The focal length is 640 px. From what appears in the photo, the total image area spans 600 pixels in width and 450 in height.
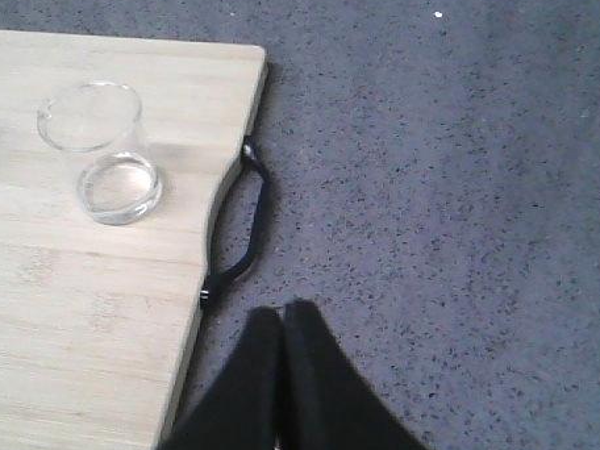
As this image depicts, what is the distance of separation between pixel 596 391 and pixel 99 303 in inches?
9.02

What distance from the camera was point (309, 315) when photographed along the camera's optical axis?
0.362 ft

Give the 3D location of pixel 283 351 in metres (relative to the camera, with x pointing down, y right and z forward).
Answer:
(0.019, -0.002, 0.097)

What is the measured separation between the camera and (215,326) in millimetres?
320

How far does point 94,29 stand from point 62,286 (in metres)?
0.236

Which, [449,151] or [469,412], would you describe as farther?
[449,151]

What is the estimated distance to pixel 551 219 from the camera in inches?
13.81

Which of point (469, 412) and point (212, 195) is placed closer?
point (469, 412)

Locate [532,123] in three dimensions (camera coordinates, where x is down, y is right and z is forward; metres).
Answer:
(-0.062, 0.142, 0.394)

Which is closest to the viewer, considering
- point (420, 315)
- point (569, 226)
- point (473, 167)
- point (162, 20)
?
point (420, 315)

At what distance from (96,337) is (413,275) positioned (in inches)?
6.18

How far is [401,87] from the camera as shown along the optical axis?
0.419m

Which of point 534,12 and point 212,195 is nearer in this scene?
point 212,195

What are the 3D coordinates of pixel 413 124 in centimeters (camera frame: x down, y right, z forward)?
(-6.3, 7.1, 39.9)

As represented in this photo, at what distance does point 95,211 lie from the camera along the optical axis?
33.4 centimetres

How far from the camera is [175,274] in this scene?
1.043ft

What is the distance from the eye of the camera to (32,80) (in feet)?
1.355

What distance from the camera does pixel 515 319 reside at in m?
0.316

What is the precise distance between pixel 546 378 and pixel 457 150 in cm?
14.2

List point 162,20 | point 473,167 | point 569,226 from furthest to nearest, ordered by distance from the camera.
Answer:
point 162,20
point 473,167
point 569,226

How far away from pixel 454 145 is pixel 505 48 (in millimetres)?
103

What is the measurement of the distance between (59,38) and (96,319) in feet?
0.754

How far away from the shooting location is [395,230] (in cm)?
35.0
